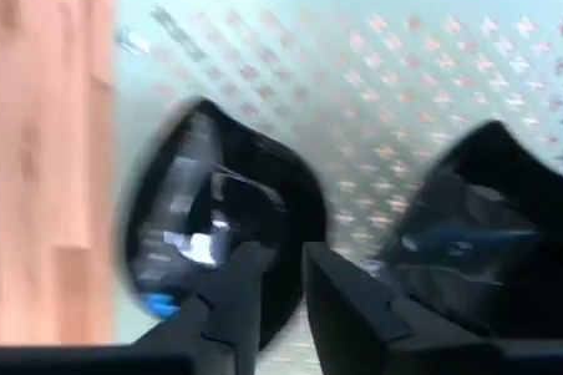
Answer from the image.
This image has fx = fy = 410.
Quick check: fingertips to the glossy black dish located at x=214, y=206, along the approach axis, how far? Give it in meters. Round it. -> 0.05 m
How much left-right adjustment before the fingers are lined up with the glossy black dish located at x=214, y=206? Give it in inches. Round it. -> left: 1 in
